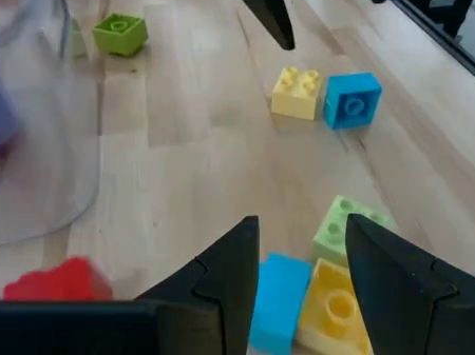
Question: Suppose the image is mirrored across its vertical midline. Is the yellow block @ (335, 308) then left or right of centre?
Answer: Left.

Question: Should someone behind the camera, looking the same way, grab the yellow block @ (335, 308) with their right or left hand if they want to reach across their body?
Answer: Left.

